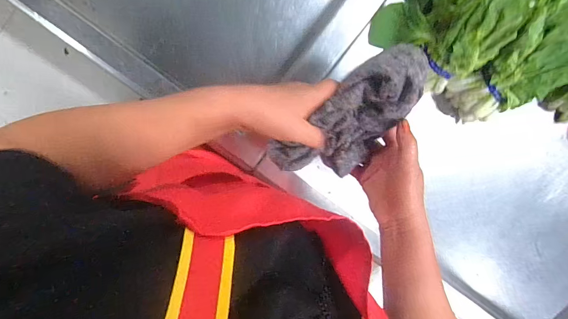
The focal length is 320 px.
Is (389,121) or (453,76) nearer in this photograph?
(389,121)

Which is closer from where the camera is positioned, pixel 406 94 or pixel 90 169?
pixel 90 169

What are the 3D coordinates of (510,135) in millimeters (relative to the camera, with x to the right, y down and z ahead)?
(494, -53, 703)

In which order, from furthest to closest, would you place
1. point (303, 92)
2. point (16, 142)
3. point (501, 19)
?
point (501, 19) > point (303, 92) > point (16, 142)

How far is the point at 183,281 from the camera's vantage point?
18.1cm

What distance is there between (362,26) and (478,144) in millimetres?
387

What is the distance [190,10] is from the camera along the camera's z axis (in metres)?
0.599

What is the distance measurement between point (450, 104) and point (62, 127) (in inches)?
25.01

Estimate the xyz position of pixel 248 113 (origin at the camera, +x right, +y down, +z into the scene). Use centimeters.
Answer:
(-3.6, -4.6, 31.8)

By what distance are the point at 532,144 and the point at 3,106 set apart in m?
1.696

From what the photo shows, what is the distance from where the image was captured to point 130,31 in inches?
23.24

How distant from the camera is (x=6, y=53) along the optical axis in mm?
1185

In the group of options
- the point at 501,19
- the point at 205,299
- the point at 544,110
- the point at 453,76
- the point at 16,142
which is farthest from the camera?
the point at 544,110

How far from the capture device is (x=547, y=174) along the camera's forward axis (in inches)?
27.55

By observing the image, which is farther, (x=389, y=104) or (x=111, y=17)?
(x=111, y=17)

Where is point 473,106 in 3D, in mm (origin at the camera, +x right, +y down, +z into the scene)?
(344, -98, 583)

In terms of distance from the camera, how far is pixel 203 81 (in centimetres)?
61.2

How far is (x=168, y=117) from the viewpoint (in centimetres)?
30.7

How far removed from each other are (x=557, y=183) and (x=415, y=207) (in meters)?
0.550

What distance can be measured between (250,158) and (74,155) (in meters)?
0.362

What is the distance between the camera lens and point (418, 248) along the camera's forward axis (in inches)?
14.96

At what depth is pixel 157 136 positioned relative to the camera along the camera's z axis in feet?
1.003

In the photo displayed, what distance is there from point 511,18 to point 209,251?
53.2 centimetres
